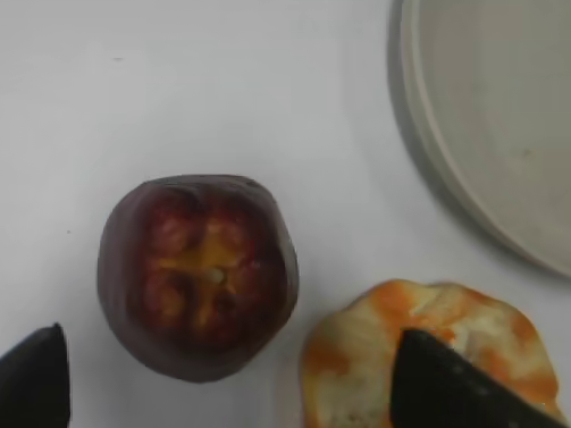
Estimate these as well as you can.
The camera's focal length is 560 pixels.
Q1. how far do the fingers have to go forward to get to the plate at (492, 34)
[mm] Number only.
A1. 187

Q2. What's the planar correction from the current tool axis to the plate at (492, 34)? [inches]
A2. right: 5.0, up: 2.5

